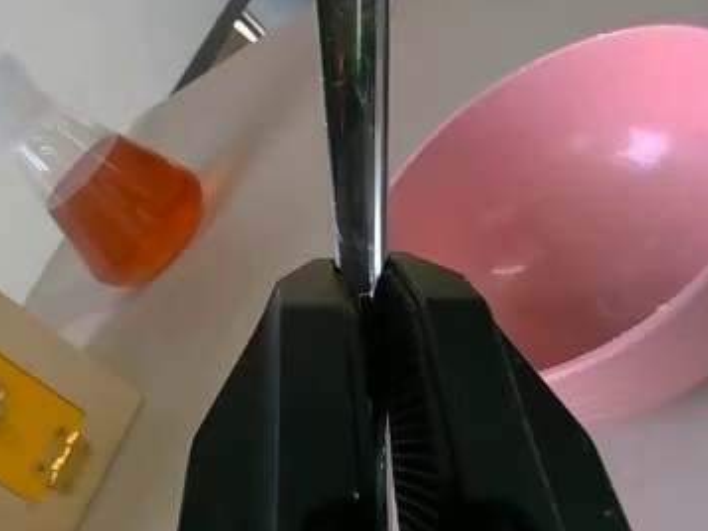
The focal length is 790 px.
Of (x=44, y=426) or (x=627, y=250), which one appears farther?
(x=44, y=426)

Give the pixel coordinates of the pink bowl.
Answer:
(679, 280)

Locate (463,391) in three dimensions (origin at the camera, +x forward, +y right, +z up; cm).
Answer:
(7.0, 0.9, -1.1)

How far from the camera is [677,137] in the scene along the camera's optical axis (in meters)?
0.239

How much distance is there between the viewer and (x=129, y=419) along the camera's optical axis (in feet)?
1.214

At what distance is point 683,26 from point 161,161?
1.163 feet

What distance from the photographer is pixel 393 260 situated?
9.2 cm

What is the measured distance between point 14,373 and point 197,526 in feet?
0.990

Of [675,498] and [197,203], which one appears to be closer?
[675,498]

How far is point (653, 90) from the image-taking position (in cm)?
24.1

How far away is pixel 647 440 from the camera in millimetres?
208

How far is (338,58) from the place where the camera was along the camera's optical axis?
3.50 inches

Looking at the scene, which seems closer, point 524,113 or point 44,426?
point 524,113

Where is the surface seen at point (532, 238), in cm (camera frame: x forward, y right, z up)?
(25.7, 5.7, 0.9)

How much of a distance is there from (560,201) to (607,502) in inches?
7.96

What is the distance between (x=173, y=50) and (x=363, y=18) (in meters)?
0.895

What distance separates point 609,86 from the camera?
0.249 meters

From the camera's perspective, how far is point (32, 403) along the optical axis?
33.4cm
